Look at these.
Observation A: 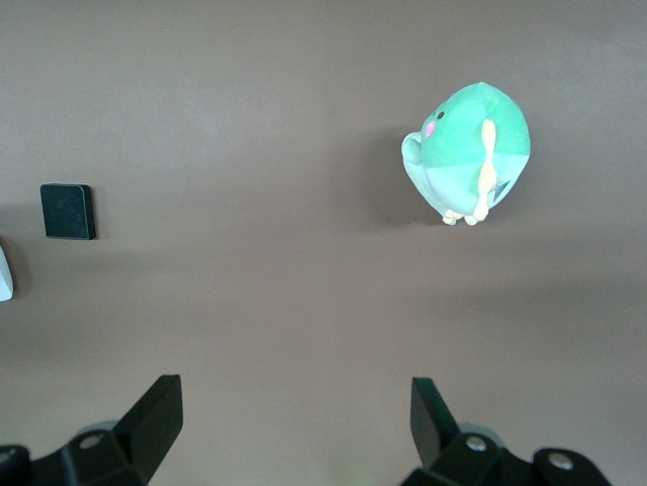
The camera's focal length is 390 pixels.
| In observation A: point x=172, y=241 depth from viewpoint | 60.0 cm |
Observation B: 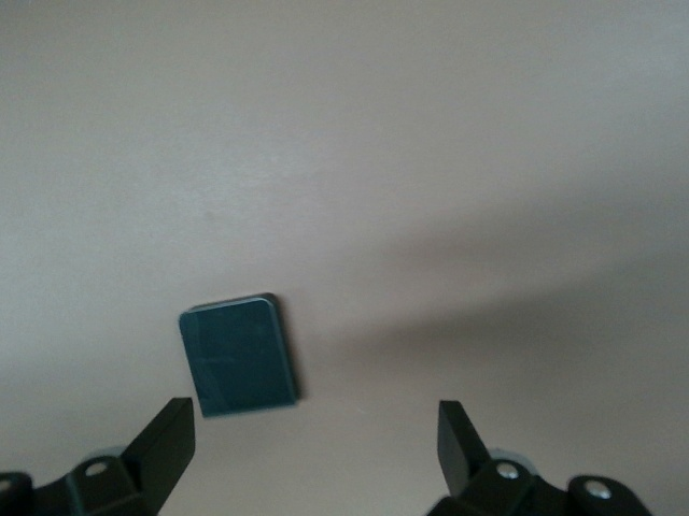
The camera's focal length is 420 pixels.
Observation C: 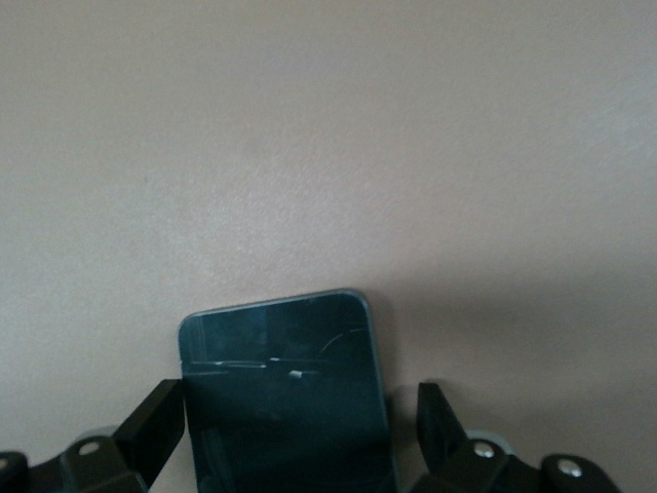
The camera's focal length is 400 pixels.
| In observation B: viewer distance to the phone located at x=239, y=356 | 29.8 cm |
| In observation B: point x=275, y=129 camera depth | 29.0 cm |
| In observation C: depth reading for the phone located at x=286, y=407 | 14.0 cm |
